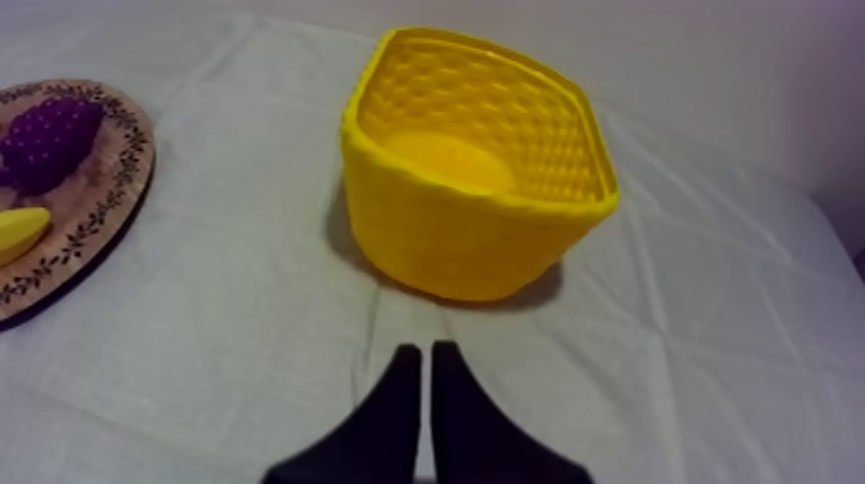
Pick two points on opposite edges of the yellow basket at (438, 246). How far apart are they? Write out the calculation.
Real size ≈ 16.3 cm
Edge pixels: (343, 110), (587, 232)
Apparent size = √((587 - 343)² + (232 - 110)²) = 273 px
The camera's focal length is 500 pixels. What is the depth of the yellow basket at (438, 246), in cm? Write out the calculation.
Distance from the camera = focal length × real size / apparent size = 500 × 16.3 / 273 = 29.9 cm
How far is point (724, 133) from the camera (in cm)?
66.1
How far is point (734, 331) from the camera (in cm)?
40.8
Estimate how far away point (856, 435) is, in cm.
35.7
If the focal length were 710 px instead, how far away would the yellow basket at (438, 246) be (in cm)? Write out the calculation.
Distance from the camera = focal length × real size / apparent size = 710 × 16.3 / 273 = 42.4 cm
